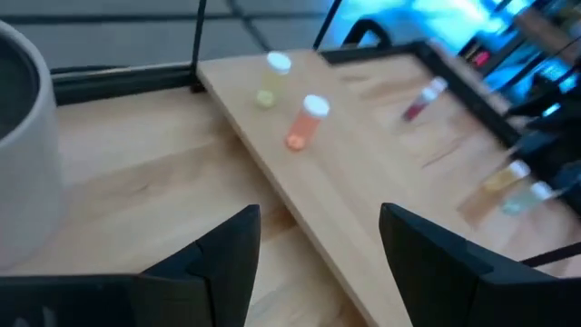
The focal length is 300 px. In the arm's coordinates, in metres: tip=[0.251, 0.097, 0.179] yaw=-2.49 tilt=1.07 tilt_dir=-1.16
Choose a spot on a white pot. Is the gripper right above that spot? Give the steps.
White pot: pixel (31, 178)
Going straight down, the gripper lands at: (214, 319)
Error right in the picture: about -0.137 m
Error up in the picture: about 0.051 m
Picture right, in the arm's axes = (cos(yaw), sin(yaw)) = (cos(-2.49), sin(-2.49)) = (-0.795, -0.606)
Picture up, in the arm's axes = (-sin(yaw), cos(yaw)) = (0.606, -0.795)
Move = error right * picture right + error up * picture up = -0.137 * (-0.795, -0.606) + 0.051 * (0.606, -0.795) = (0.140, 0.042) m
Goal = tip + move = (0.251, 0.097) + (0.140, 0.042) = (0.391, 0.139) m
Length of the move = sqrt(0.140^2 + 0.042^2) = 0.146 m
Lined up (within 0.02 m)? 0.146 >= 0.02, so no
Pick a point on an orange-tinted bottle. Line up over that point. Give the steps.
Orange-tinted bottle: pixel (313, 113)
Going straight down, the gripper lands at: (214, 319)
Error right in the picture: about 0.046 m
Error up in the picture: about 0.164 m
Picture right, in the arm's axes = (cos(yaw), sin(yaw)) = (cos(-2.49), sin(-2.49)) = (-0.795, -0.606)
Picture up, in the arm's axes = (-sin(yaw), cos(yaw)) = (0.606, -0.795)
Move = error right * picture right + error up * picture up = 0.046 * (-0.795, -0.606) + 0.164 * (0.606, -0.795) = (0.063, -0.158) m
Goal = tip + move = (0.251, 0.097) + (0.063, -0.158) = (0.314, -0.061) m
Length of the move = sqrt(0.063^2 + (-0.158)^2) = 0.170 m
Lined up to begin with (within 0.02 m)? 0.170 >= 0.02, so no
